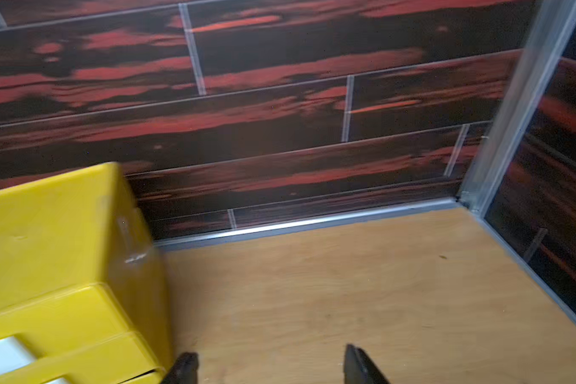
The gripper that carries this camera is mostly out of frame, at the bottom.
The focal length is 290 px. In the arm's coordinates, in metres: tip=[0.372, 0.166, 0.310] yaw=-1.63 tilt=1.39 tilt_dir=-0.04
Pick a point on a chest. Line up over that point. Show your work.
Chest: pixel (5, 268)
Going straight down, the gripper lands: below the image
Offset right in the image ≈ -0.247 m
Offset up in the image ≈ 0.125 m
Image right, in the arm's axes = (cos(yaw), sin(yaw)) = (cos(-1.63), sin(-1.63)) = (-0.059, -0.998)
Image up, in the arm's axes = (-sin(yaw), cos(yaw)) = (0.998, -0.059)
Move = offset right · image right + offset up · image up = -0.247 · (-0.059, -0.998) + 0.125 · (0.998, -0.059) = (0.139, 0.239) m
New position = tip + move = (0.372, 0.166) + (0.139, 0.239) = (0.511, 0.405) m
Length of the move = √(0.139² + 0.239²) = 0.276 m
Lined up before moving (within 0.02 m)? 0.276 ≥ 0.02, so no
